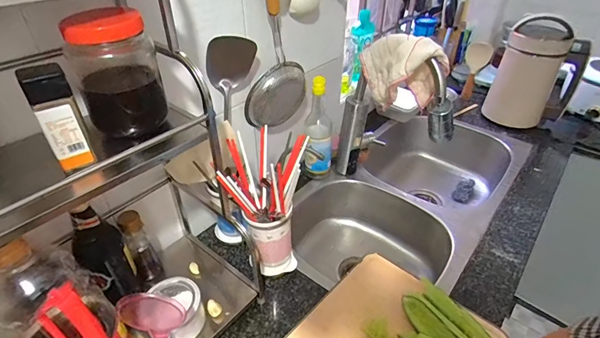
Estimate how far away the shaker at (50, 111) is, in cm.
37.7
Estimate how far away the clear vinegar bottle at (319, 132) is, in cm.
87.2
